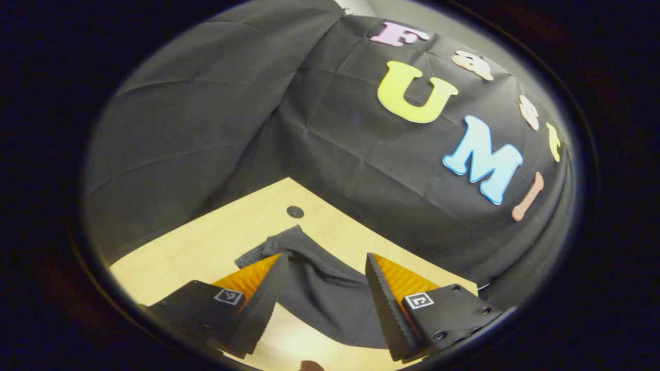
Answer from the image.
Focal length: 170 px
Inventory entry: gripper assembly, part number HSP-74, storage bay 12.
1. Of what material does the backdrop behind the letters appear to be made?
Black fabric
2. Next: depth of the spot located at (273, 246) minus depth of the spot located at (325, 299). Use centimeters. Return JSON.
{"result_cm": 8}
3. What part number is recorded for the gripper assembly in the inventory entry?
HSP-74
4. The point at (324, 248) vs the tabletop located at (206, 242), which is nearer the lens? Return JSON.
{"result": "tabletop located at (206, 242)"}
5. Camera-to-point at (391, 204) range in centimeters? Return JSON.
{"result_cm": 69}
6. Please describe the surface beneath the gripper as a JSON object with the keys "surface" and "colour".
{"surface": "tabletop", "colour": "light yellowish-tan"}
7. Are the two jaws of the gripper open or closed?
The two jaws of the gripper are open, with a gap between them.
